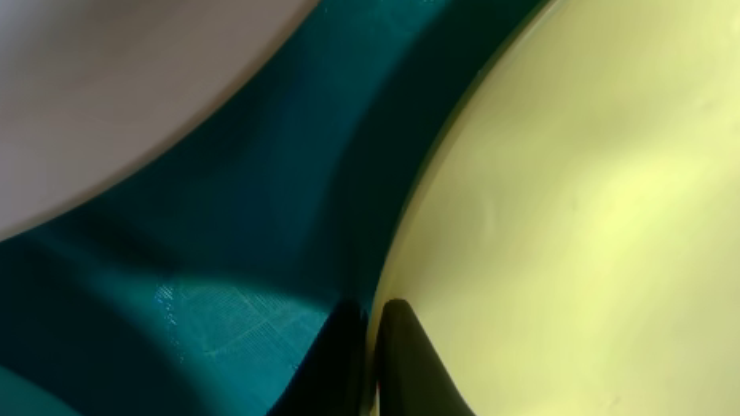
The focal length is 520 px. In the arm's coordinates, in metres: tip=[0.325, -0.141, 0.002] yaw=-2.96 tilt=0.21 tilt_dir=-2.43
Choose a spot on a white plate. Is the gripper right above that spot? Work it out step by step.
White plate: at (55, 47)
Where the gripper would land: (361, 306)
Gap right in the picture: about -0.042 m
Gap up in the picture: about 0.052 m
Picture right, in the arm's axes = (cos(yaw), sin(yaw)) = (cos(-2.96), sin(-2.96)) = (-0.984, -0.181)
Picture up, in the arm's axes = (-sin(yaw), cos(yaw)) = (0.181, -0.984)
Move = gap right * picture right + gap up * picture up = -0.042 * (-0.984, -0.181) + 0.052 * (0.181, -0.984) = (0.051, -0.044) m
New position = tip + move = (0.325, -0.141) + (0.051, -0.044) = (0.376, -0.185) m
Length of the move = sqrt(0.051^2 + (-0.044)^2) = 0.067 m
Lined up (within 0.02 m)? 0.067 >= 0.02, so no
